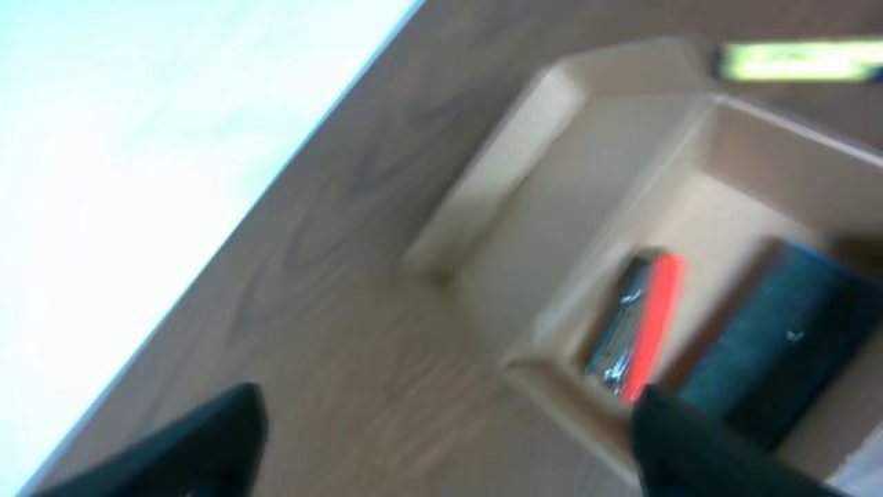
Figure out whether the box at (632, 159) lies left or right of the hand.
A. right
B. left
A.
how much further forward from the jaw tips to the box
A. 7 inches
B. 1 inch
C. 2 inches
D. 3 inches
A.
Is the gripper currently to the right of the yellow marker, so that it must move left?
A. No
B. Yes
A.
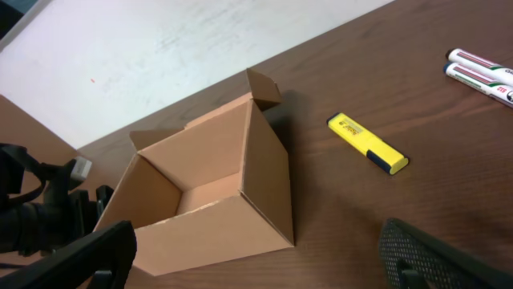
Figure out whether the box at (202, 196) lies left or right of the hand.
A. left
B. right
A.
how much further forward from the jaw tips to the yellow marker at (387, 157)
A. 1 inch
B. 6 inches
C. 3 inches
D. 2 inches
B.
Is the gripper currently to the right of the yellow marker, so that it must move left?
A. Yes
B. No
B.
